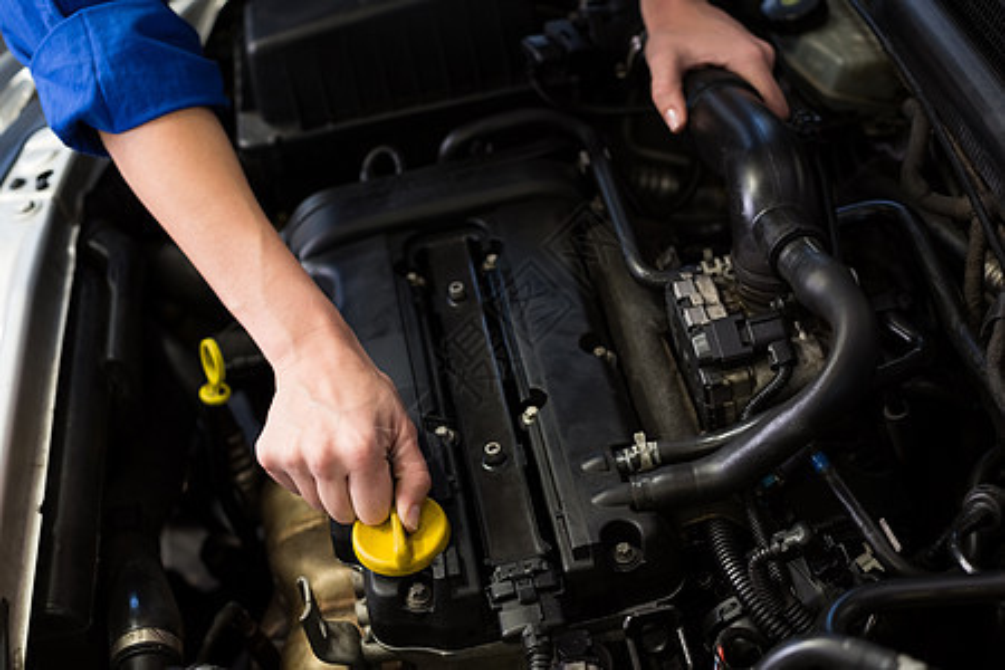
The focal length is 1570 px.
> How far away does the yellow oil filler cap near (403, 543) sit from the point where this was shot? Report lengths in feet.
3.6ft
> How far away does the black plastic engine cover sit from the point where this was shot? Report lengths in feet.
4.1ft
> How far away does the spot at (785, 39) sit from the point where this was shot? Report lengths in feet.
4.8ft
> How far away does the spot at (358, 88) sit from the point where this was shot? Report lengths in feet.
5.1ft
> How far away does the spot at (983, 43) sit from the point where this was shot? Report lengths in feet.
3.9ft
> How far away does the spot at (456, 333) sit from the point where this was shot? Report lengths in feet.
4.3ft
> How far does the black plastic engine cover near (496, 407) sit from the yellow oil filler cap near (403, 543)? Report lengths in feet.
0.6ft
